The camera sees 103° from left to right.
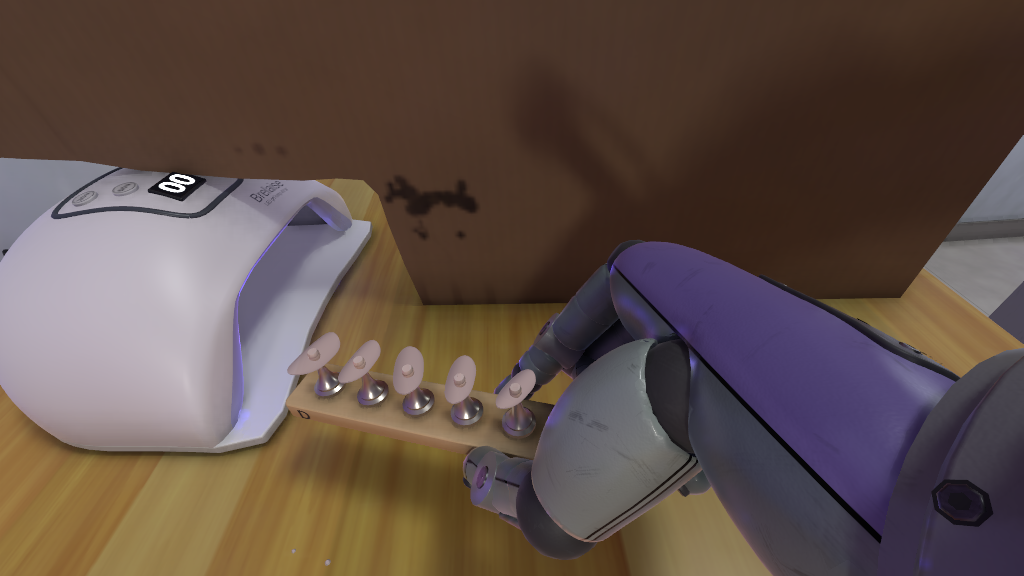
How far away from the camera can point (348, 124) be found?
22.7 centimetres

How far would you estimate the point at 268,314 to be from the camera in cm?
30.2

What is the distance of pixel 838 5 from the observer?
18.5cm

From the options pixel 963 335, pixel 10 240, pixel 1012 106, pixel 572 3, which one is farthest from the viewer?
pixel 10 240

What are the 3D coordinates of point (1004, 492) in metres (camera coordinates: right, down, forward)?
(0.042, 0.018, 0.036)

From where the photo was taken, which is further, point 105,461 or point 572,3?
point 105,461

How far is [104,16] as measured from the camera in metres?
0.197

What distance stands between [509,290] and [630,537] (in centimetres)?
16.9

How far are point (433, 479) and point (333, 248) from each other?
0.233 meters

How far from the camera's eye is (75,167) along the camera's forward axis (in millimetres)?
390

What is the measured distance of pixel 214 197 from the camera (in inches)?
9.86

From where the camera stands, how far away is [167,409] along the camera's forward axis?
8.24 inches

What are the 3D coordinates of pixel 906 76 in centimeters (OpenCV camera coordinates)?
(19.4, -10.4, 20.3)

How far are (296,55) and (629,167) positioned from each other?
0.184 m

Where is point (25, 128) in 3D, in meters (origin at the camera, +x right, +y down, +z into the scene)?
(-0.276, -0.090, 0.234)

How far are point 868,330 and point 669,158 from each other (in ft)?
0.620

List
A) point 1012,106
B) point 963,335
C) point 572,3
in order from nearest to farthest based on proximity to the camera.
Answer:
point 572,3 → point 1012,106 → point 963,335

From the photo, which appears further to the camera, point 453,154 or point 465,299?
point 465,299

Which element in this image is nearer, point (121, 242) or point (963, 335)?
point (121, 242)

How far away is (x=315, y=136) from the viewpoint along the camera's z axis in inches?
9.13

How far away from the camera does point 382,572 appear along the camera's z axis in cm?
18.2

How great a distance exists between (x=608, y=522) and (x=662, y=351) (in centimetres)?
3.9

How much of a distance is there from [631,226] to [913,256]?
189 mm
